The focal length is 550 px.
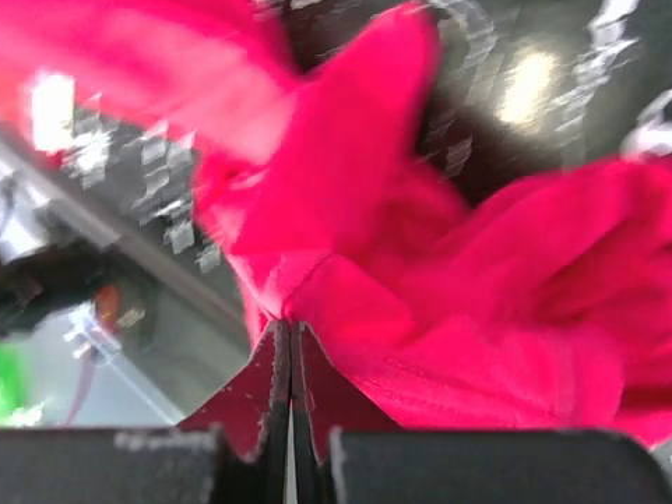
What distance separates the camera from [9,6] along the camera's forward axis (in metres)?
0.264

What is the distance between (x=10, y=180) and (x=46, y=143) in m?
0.136

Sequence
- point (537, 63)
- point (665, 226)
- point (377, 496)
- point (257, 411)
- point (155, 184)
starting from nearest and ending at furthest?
point (377, 496) < point (257, 411) < point (665, 226) < point (537, 63) < point (155, 184)

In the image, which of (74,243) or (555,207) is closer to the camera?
(555,207)

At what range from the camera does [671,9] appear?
20.2 centimetres

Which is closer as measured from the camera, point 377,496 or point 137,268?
point 377,496

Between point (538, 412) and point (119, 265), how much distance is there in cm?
40.6

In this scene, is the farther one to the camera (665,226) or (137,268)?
(137,268)

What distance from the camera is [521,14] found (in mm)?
233

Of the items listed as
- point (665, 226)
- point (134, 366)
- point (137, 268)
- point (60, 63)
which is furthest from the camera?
point (134, 366)

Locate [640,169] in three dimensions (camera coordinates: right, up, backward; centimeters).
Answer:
(11.4, 3.1, -21.3)

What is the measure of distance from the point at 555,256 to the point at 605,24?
0.090 metres

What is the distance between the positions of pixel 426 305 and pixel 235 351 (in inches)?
9.03

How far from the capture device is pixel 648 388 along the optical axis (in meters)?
0.215

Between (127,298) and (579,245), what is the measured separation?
401mm

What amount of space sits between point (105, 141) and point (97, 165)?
31 millimetres

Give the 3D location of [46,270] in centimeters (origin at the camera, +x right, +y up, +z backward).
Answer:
(-25.6, -1.6, -46.7)

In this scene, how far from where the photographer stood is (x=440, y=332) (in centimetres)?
20.0

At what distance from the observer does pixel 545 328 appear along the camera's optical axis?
22.0 centimetres

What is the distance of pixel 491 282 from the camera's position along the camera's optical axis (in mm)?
226

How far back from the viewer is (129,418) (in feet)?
1.811

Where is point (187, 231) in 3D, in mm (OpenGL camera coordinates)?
(-114, 16, -415)

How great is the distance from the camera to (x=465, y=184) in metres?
0.265
